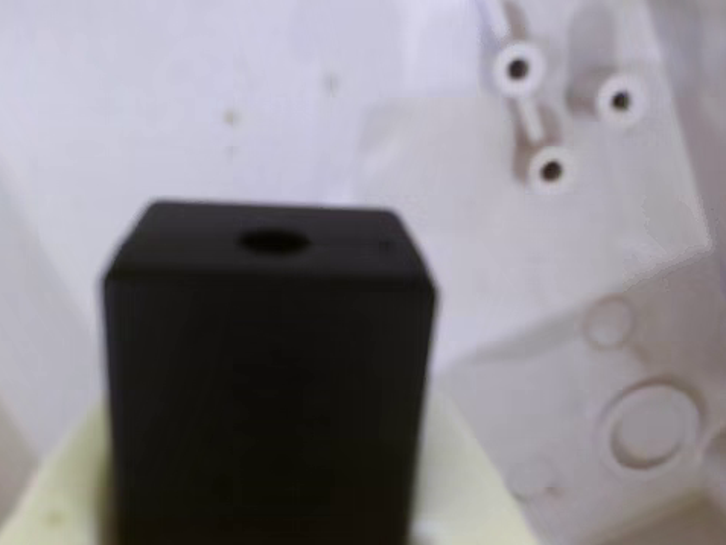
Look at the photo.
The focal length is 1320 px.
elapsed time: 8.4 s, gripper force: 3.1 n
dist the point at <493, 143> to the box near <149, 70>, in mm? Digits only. 40
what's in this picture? a blurry close-up of a dark block-shaped object with a hole in its top, in front of a pale surface with some white round parts that have dark holes in their ends.
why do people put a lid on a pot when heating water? it keeps the heat in so the water boils faster.
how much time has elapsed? 8.4 seconds have elapsed.
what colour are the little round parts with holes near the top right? they're white.
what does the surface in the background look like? it's a pale, whitish surface with a few faint marks and some raised ring shapes on it.
